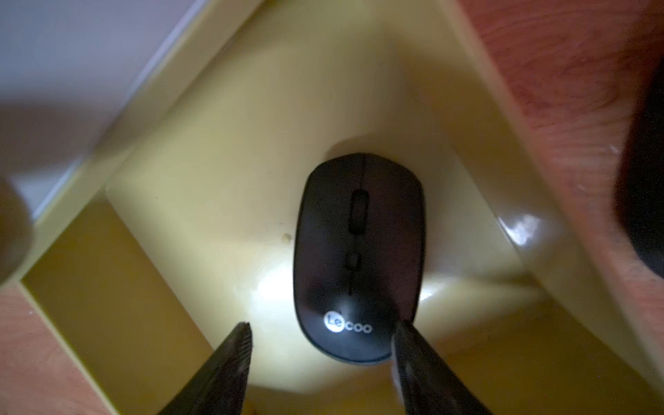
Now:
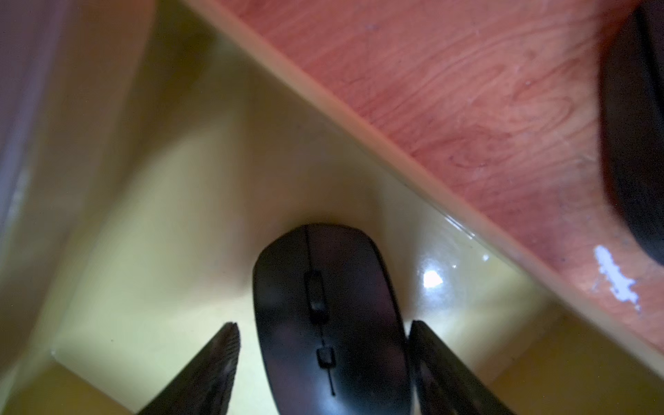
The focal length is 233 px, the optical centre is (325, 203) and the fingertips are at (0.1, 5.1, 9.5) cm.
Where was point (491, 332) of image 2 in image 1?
[478, 308]
